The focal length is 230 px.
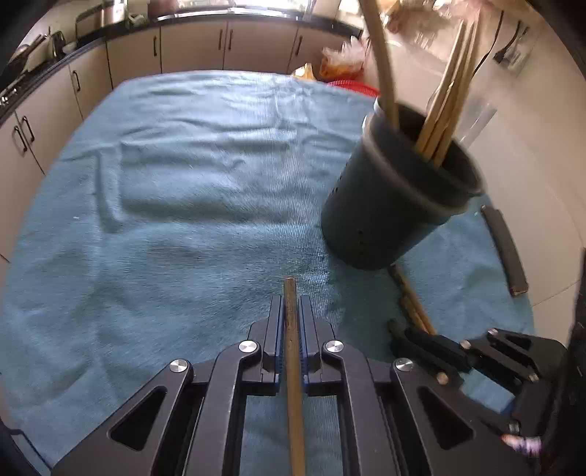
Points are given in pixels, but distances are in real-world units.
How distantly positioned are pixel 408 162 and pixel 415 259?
0.128m

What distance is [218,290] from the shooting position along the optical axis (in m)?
0.134

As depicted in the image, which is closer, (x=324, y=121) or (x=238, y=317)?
(x=238, y=317)

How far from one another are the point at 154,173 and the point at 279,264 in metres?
0.137

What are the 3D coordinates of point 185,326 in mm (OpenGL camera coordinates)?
(-63, -49, -118)

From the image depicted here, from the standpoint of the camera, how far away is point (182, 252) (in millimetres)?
140

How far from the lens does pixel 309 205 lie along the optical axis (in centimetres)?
18.4

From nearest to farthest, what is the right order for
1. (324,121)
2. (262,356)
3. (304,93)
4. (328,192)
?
(262,356)
(328,192)
(324,121)
(304,93)

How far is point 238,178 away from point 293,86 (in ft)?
0.792

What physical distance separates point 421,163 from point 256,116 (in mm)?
214

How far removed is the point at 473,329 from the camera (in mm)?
165

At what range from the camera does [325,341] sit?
8.1 cm

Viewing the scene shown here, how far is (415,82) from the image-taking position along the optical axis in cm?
56.7

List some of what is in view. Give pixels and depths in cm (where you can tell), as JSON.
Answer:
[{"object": "blue towel", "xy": [165, 183], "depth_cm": 16.2}, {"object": "wooden stick", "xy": [293, 366]}, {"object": "dark perforated utensil holder", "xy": [396, 205], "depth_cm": 10.7}]

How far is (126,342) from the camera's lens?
10.1 centimetres

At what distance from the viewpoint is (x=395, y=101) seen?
3.41 inches

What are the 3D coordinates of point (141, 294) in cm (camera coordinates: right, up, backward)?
(-9.6, -3.2, -11.9)

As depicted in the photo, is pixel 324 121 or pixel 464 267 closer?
pixel 464 267
